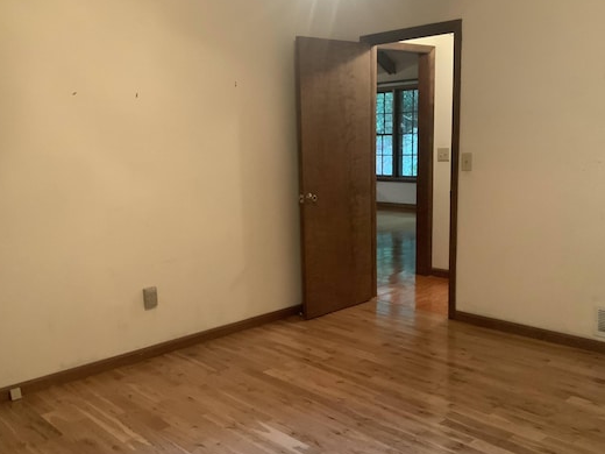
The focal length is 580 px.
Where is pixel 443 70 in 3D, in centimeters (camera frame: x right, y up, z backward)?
(126, 140, -526)

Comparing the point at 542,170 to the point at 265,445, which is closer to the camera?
the point at 265,445

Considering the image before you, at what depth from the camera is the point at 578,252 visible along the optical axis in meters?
3.55

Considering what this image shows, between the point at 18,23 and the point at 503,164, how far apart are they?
117 inches

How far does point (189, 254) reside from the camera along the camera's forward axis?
3718mm

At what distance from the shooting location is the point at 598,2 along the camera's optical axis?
3.31m

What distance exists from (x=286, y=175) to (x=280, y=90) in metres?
0.60

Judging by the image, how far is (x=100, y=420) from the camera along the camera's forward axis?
109 inches

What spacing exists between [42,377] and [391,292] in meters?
2.88

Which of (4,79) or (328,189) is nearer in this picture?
(4,79)

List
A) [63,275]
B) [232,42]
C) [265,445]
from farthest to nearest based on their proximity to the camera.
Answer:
[232,42] > [63,275] > [265,445]

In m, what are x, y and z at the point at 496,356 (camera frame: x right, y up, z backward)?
(1.16, -0.78, -3.49)

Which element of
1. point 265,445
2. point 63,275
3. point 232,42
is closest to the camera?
point 265,445

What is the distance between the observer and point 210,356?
359cm

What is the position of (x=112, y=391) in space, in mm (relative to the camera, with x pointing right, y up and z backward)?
(-1041, -900, -3091)

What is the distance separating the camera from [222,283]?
393cm

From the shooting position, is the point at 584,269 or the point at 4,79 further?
the point at 584,269

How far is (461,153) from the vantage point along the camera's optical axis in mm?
4010

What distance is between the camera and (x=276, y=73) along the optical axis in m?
4.10

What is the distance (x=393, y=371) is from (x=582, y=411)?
96cm

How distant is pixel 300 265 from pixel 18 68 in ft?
7.72

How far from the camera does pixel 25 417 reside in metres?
2.80

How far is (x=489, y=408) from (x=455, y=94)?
6.96 feet
